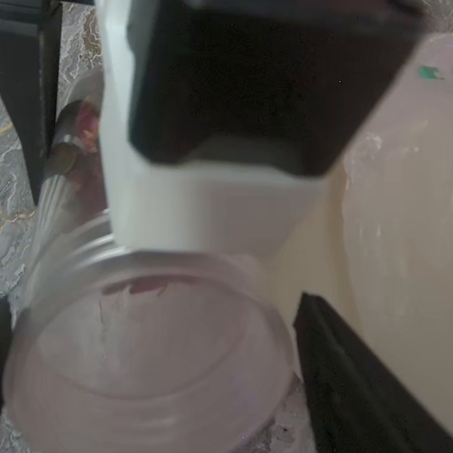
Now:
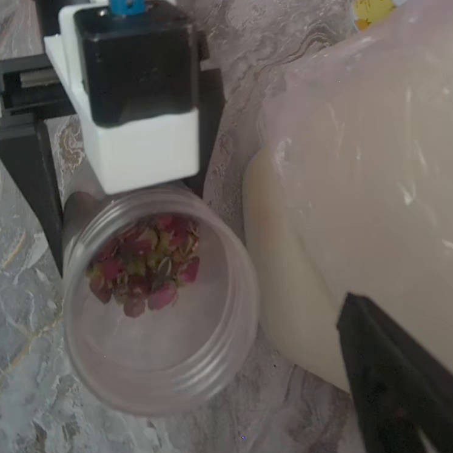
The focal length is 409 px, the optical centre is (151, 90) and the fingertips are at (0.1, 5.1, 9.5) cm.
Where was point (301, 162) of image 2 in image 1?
[385, 172]
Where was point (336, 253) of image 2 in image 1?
[398, 316]
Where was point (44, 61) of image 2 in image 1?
out of view
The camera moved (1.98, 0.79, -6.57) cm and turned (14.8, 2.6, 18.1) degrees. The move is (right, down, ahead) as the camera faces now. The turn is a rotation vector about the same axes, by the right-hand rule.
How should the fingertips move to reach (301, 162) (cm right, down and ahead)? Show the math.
Match in image 1: (385, 172)
Lens distortion: small
Without the rotation = (385, 172) rotated by (-14.8, -2.6, -18.1) degrees = (406, 204)
Parallax in x = 406 - 301 = 105 px
Pixels from centre = 406 - 151 = 255 px
Depth = (focal length * move right - pixels from centre * move ahead) / parallax = (409 * 1.98 - 255 * (-6.57)) / 105 = (809.82 - (-1675.35)) / 105 = 2485.17 / 105 = 23.7 cm
Right of the camera: about 8.7 cm
Down from the camera: about 3.9 cm
Offset = (right, down, depth) - fingertips = (8.7, 3.9, 23.7) - (0.1, 5.1, 9.5) = (8.6, -1.2, 14.2) cm
Would the fingertips close on that exact spot? no
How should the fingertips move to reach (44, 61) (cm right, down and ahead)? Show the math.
Match in image 1: out of view, so can't triangulate
Estimated depth: about 18.6 cm
Right of the camera = (x - centre x) * depth / focal length = (44 - 151) * 18.6 / 409 = -4.9 cm
Down from the camera = (y - centre y) * depth / focal length = (61 - 90) * 18.6 / 409 = -1.3 cm
Offset = (right, down, depth) - fingertips = (-4.9, -1.3, 18.6) - (0.1, 5.1, 9.5) = (-5.0, -6.4, 9.1) cm
Would the fingertips close on that exact spot? no
